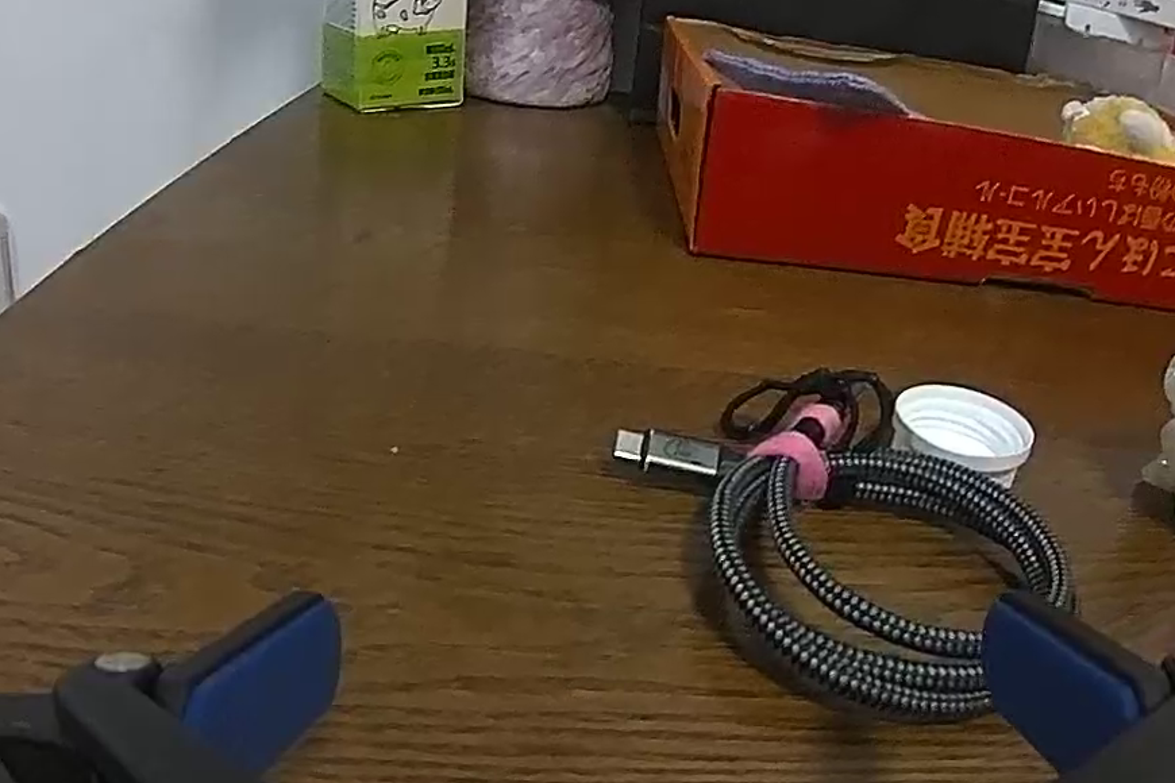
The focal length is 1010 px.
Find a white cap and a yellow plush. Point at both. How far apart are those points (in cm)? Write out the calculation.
White cap: pixel (955, 423), depth ≈ 28.2 cm
Yellow plush: pixel (1113, 124), depth ≈ 44.8 cm
Gap across the image ≈ 18.8 cm
Depth gap = 44.8 - 28.2 = 16.6 cm
Straight-line distance = √(gap across the image² + depth gap²) = √(18.8² + 16.6²) = 25.1 cm
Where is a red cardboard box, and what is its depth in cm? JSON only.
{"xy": [971, 185], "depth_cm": 41.5}
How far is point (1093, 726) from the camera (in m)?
0.10
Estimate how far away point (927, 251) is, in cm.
42.8
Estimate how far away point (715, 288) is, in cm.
40.0
